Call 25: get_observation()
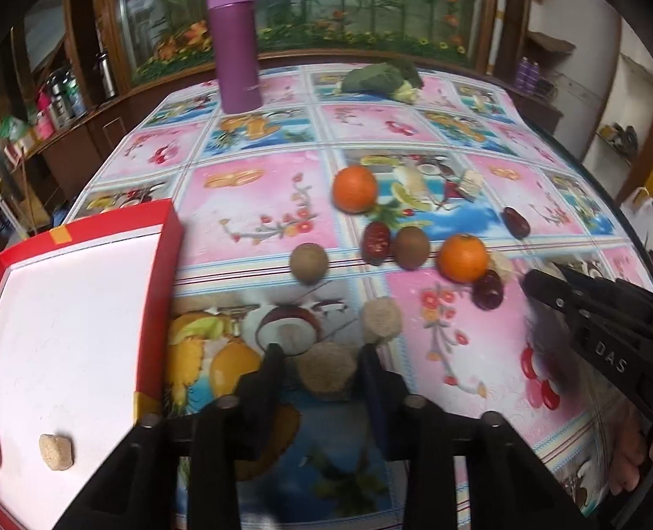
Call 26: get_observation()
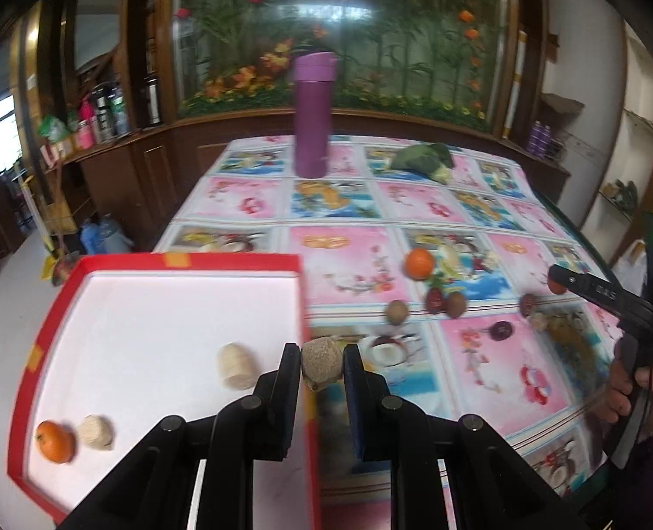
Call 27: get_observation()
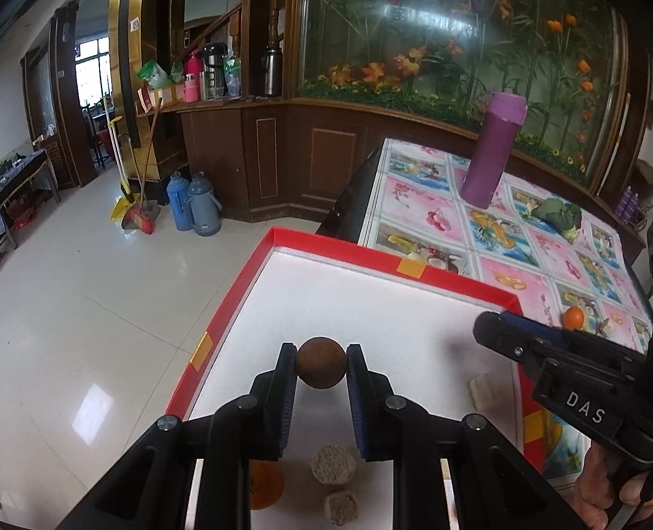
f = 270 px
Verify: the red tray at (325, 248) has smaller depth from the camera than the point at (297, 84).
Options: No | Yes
Yes

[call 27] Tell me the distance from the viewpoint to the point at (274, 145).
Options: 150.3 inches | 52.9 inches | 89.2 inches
52.9 inches

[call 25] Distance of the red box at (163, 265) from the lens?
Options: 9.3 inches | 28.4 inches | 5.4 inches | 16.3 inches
5.4 inches

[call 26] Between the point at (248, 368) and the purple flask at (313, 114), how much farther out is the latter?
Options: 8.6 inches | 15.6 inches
8.6 inches

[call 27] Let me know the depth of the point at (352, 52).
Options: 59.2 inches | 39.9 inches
39.9 inches

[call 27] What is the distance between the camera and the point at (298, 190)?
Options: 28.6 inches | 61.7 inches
61.7 inches

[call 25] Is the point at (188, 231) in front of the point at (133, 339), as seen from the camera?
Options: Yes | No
No

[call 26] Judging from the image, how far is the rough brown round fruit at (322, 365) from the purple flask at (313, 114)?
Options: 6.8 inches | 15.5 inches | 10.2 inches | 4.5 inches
15.5 inches

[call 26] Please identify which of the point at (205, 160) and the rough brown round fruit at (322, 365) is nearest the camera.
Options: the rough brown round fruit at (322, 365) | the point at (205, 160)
the rough brown round fruit at (322, 365)

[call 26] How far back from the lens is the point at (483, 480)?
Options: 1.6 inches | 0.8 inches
1.6 inches

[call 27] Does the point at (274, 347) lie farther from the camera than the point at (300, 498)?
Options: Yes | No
Yes

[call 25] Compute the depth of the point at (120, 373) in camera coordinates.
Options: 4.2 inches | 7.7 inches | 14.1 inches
4.2 inches

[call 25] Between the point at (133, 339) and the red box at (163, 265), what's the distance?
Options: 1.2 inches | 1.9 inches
1.9 inches

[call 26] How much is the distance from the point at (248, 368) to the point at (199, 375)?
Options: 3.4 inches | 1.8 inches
1.8 inches

